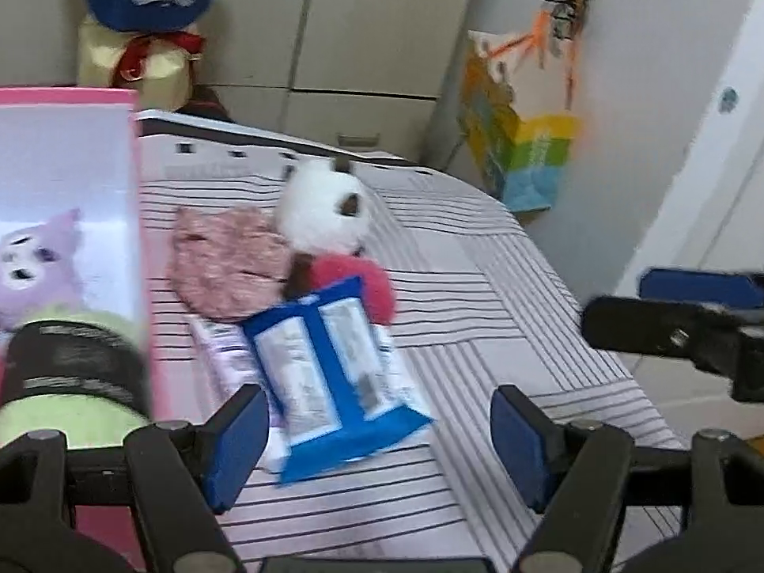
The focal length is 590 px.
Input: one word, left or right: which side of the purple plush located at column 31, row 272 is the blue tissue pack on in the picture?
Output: right
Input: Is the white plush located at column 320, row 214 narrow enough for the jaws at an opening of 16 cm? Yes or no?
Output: yes
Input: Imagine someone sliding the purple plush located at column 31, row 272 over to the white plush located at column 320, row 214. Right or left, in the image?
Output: right
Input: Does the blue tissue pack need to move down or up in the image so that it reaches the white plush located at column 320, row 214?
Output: up
